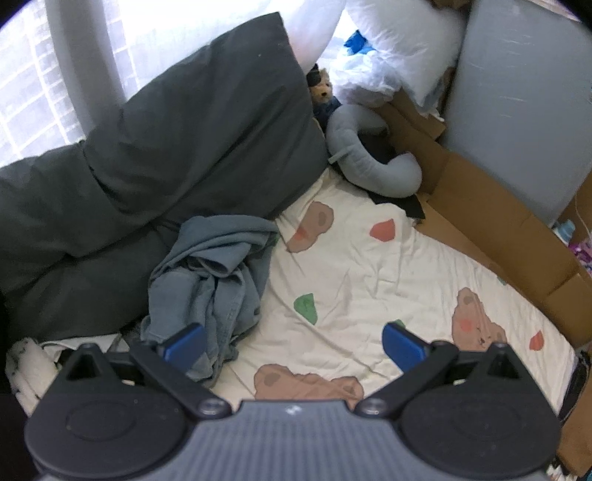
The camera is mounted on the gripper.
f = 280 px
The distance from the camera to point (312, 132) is 0.585m.
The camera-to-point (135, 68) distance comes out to 0.325m.
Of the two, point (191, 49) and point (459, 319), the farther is point (459, 319).
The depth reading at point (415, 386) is 0.065m.
